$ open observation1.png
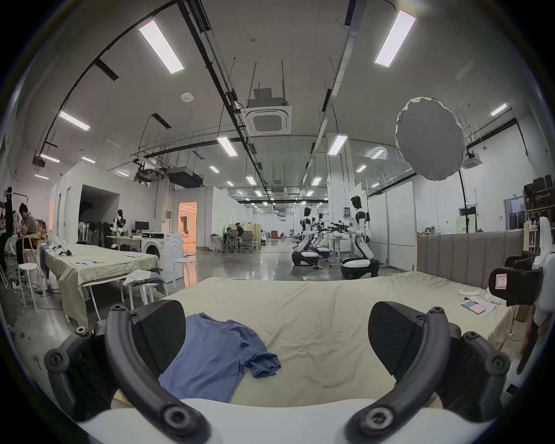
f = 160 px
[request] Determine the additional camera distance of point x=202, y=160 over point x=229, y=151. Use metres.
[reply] 3.80 meters
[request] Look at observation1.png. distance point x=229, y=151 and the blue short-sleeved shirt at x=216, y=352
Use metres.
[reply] 5.33 meters
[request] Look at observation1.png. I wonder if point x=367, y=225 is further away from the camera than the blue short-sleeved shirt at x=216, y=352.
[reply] yes
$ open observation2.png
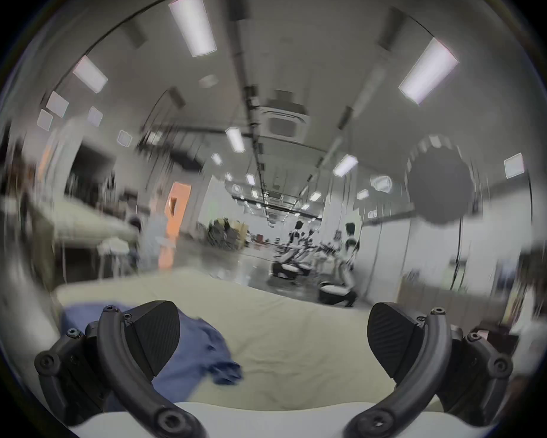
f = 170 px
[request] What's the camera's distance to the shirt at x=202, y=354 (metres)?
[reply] 0.35 meters
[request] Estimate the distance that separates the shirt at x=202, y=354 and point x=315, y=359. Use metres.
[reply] 0.44 meters
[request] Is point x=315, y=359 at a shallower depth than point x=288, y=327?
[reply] yes
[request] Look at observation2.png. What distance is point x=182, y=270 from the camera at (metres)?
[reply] 1.03 meters
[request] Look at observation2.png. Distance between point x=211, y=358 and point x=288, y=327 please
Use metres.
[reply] 0.52 meters
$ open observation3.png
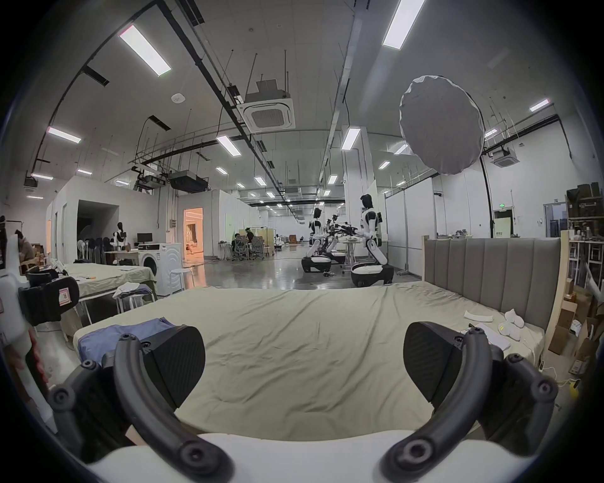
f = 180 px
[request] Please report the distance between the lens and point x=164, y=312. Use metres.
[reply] 0.76 meters
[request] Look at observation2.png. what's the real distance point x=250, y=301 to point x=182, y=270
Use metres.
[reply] 0.52 meters
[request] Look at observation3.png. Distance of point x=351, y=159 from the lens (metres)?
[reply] 6.37 meters
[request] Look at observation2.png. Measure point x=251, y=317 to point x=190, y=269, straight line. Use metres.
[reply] 0.64 meters
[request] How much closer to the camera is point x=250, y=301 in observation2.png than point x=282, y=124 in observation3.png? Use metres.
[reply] 2.33 meters
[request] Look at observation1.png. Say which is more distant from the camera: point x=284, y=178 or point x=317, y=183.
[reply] point x=284, y=178
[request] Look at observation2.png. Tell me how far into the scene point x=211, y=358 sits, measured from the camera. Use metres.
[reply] 0.35 meters
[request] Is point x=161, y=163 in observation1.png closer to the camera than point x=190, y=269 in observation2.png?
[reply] no
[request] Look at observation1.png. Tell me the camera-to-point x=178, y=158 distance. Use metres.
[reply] 7.07 meters
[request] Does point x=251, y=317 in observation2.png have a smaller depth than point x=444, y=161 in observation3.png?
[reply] yes
